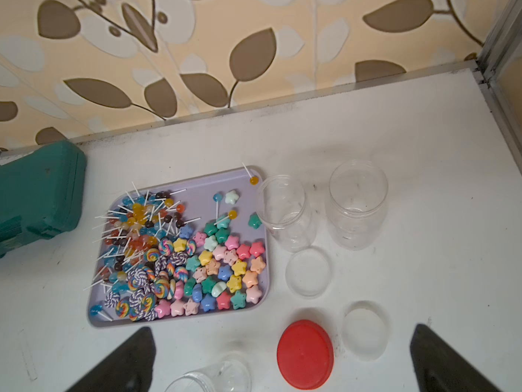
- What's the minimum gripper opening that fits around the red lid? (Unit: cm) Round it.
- I'd say 7 centimetres.
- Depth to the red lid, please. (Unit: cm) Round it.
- I'd say 30 centimetres.
